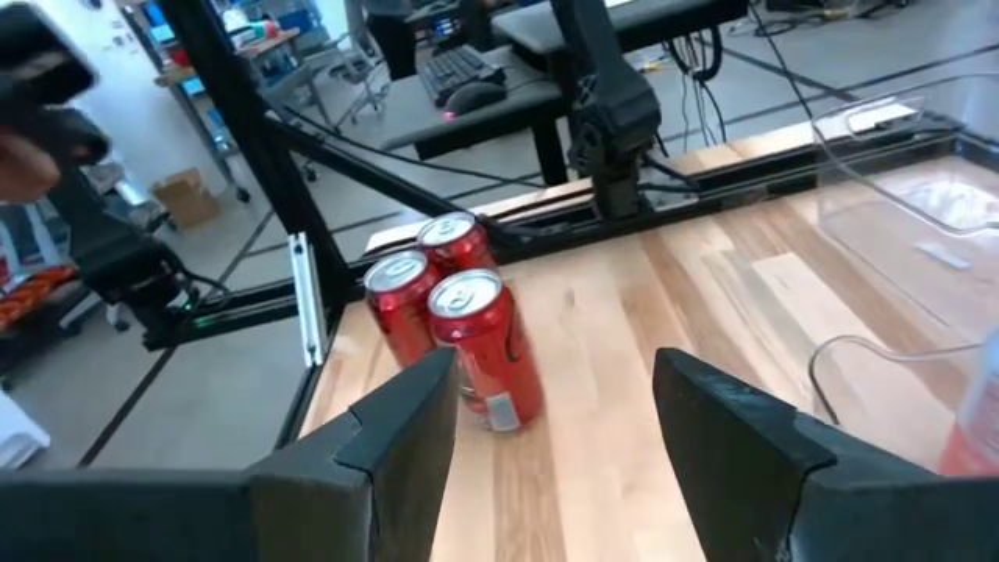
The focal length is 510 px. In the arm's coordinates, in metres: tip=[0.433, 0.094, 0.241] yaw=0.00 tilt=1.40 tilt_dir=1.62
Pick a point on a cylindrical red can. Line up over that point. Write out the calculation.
Cylindrical red can: at (476, 325)
Going straight down, the gripper lands: below the picture
Gap right in the picture ~ -0.065 m
Gap up in the picture ~ 0.199 m
Picture right, in the arm's axes = (cos(yaw), sin(yaw)) = (cos(0.00), sin(0.00)) = (1.000, 0.000)
Picture up, in the arm's axes = (-sin(yaw), cos(yaw)) = (0.000, 1.000)
Move = gap right * picture right + gap up * picture up = -0.065 * (1.000, 0.000) + 0.199 * (0.000, 1.000) = (-0.065, 0.199) m
Goal = tip + move = (0.433, 0.094) + (-0.065, 0.199) = (0.368, 0.293) m
Distance to move = sqrt((-0.065)**2 + 0.199**2) = 0.209 m
Lined up before the move (within 0.02 m)? 0.209 >= 0.02, so no
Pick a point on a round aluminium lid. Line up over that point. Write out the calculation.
Round aluminium lid: at (465, 291)
Going straight down, the gripper lands: below the picture
Gap right in the picture ~ -0.071 m
Gap up in the picture ~ 0.227 m
Picture right, in the arm's axes = (cos(yaw), sin(yaw)) = (cos(0.00), sin(0.00)) = (1.000, 0.000)
Picture up, in the arm's axes = (-sin(yaw), cos(yaw)) = (0.000, 1.000)
Move = gap right * picture right + gap up * picture up = -0.071 * (1.000, 0.000) + 0.227 * (0.000, 1.000) = (-0.071, 0.227) m
Goal = tip + move = (0.433, 0.094) + (-0.071, 0.227) = (0.362, 0.321) m
Distance to move = sqrt((-0.071)**2 + 0.227**2) = 0.238 m
Lined up before the move (within 0.02 m)? 0.238 >= 0.02, so no
